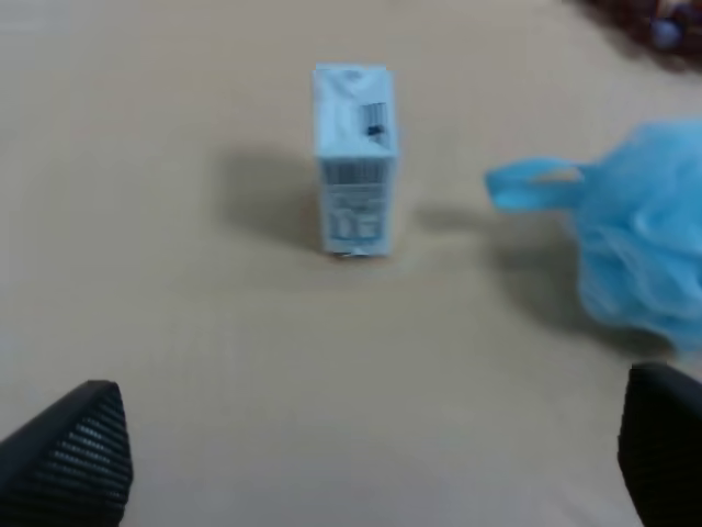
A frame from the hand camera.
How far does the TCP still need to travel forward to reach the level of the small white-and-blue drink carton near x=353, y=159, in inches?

about 9.1 in

